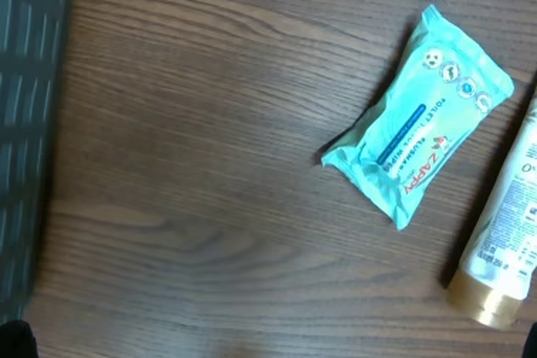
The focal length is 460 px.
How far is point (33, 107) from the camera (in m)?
0.27
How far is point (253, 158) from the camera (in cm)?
34.2
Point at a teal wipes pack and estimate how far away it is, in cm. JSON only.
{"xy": [451, 84], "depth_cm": 30.4}
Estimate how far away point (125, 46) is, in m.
0.33
